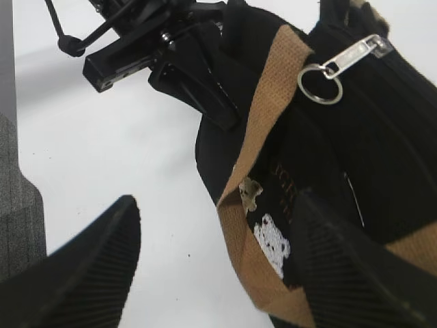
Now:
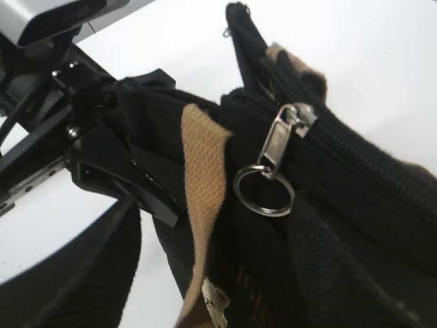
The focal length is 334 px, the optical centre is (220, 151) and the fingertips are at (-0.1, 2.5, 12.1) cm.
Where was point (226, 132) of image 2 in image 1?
[310, 49]
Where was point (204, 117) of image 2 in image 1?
[295, 36]
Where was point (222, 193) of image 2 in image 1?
[290, 97]
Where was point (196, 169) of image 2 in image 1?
[271, 77]
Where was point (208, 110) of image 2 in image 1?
[298, 32]
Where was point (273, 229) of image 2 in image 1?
[319, 133]
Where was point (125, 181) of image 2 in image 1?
[199, 85]
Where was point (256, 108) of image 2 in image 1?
[341, 35]
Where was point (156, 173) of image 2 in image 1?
[228, 82]
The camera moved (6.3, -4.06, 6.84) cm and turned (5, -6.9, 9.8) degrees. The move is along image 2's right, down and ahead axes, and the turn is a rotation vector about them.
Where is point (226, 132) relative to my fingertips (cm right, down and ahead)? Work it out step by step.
Same point in image 1: (310, 49)
Lens distortion: small
With the camera's turn undone = (310, 49) rotated by (-5, 6.9, -9.8) degrees = (335, 60)
Parallax in x = 335 - 226 = 109 px
Pixels from centre = 335 - 220 = 115 px
Depth = (focal length * move right - pixels from centre * move ahead) / parallax = (334 * 6.3 - 115 * 6.84) / 109 = (2104.2 - 786.6) / 109 = 1317.6 / 109 = 12.1 cm
Right of the camera = (x - centre x) * depth / focal length = (226 - 220) * 12.1 / 334 = 0.2 cm
Down from the camera = (y - centre y) * depth / focal length = (132 - 151) * 12.1 / 334 = -0.7 cm
From the fingertips = (right, down, depth) - fingertips = (0.2, -0.7, 12.1) - (-0.1, 2.5, 12.1) = (0.3, -3.2, 0.0) cm
Between the fingers? no
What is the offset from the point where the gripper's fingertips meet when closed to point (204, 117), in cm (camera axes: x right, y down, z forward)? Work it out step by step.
Same point in image 1: (295, 36)
Lens distortion: small
With the camera's turn undone = (295, 36) rotated by (-5, 6.9, -9.8) degrees = (317, 50)
Parallax in x = 317 - 204 = 113 px
Pixels from centre = 317 - 220 = 97 px
Depth = (focal length * move right - pixels from centre * move ahead) / parallax = (334 * 6.3 - 97 * 6.84) / 113 = (2104.2 - 663.48) / 113 = 1440.72 / 113 = 12.7 cm
Right of the camera = (x - centre x) * depth / focal length = (204 - 220) * 12.7 / 334 = -0.6 cm
Down from the camera = (y - centre y) * depth / focal length = (117 - 151) * 12.7 / 334 = -1.3 cm
From the fingertips = (right, down, depth) - fingertips = (-0.6, -1.3, 12.7) - (-0.1, 2.5, 12.1) = (-0.5, -3.8, 0.6) cm
Between the fingers? no
